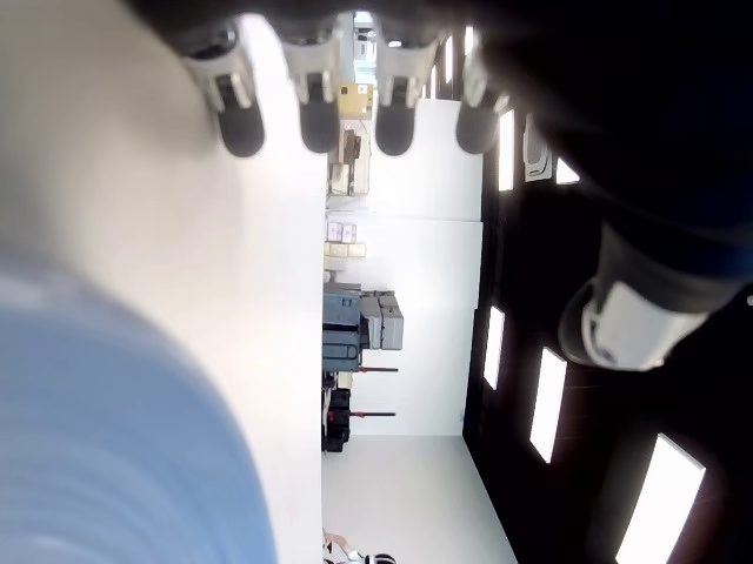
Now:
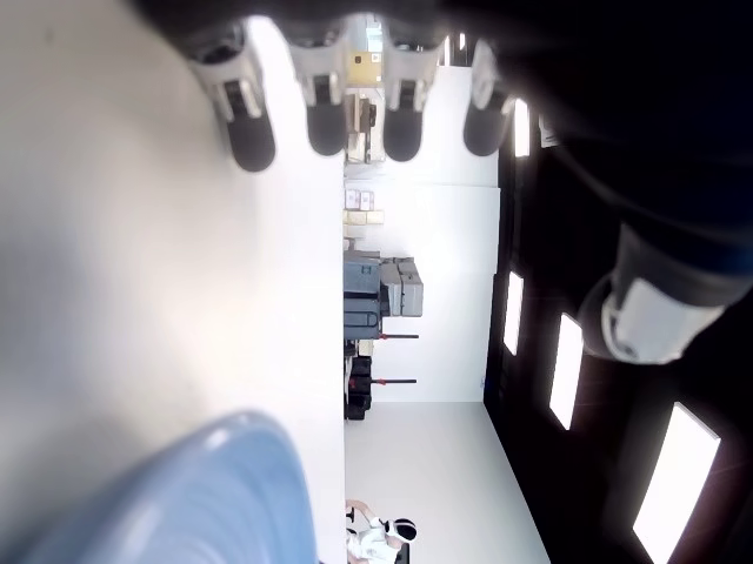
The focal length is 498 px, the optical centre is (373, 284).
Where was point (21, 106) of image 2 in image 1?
out of view
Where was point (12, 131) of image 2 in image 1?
out of view
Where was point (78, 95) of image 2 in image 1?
out of view
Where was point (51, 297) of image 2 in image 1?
out of view
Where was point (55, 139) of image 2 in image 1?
out of view
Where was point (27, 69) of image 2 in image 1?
out of view
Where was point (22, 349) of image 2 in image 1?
out of view
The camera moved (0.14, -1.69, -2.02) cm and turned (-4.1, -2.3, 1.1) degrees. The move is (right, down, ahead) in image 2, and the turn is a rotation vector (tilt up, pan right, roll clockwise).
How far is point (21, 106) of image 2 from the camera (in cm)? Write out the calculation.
Match in image 1: out of view, so can't triangulate
Depth by eye ~ 4.2 cm
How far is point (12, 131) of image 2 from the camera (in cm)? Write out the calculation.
Match in image 1: out of view, so can't triangulate
Depth by eye ~ 4.1 cm
